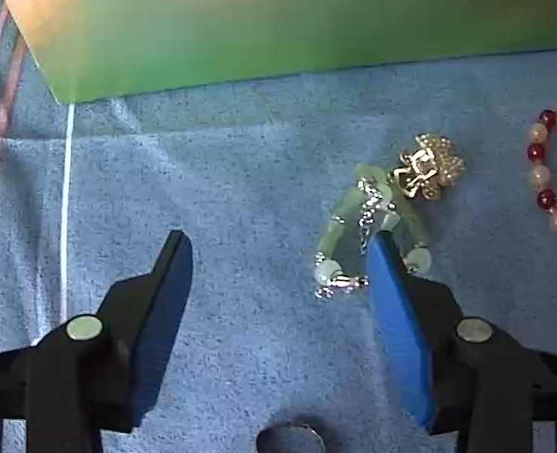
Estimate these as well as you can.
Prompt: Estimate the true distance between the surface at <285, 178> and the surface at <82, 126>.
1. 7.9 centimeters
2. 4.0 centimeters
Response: 1

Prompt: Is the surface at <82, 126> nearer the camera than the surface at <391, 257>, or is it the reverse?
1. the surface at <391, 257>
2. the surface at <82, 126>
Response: 1

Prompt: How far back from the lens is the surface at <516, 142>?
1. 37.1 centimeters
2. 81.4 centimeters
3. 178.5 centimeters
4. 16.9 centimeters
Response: 4

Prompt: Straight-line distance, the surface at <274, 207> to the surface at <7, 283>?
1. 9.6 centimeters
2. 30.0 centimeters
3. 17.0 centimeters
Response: 1

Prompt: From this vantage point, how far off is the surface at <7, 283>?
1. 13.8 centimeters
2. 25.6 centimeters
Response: 1

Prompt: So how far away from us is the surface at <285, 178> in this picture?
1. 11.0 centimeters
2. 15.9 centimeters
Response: 2

